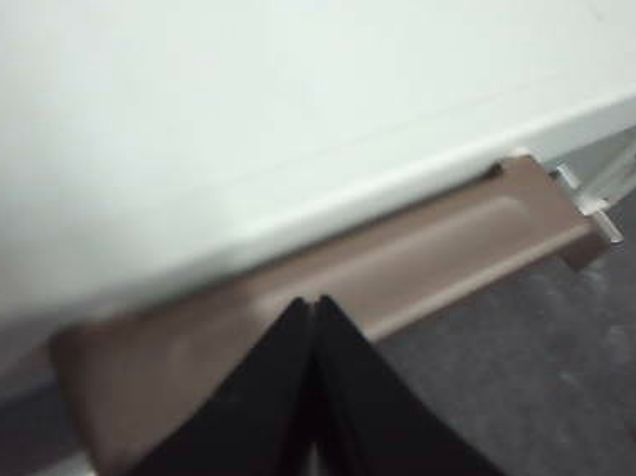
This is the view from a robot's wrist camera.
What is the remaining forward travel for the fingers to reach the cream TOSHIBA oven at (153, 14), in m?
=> 0.077 m.
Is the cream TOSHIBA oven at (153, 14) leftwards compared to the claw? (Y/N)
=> Y.
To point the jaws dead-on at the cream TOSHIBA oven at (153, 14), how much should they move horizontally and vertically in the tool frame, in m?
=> 0.039 m left, 0.034 m up.
